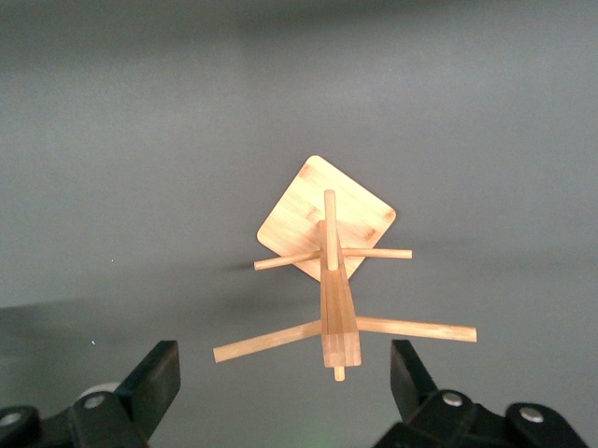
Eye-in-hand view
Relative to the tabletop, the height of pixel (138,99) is 0.0 centimeters.
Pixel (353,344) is 33.8 centimeters above the tabletop.
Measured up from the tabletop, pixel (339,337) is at 33.8 centimeters.
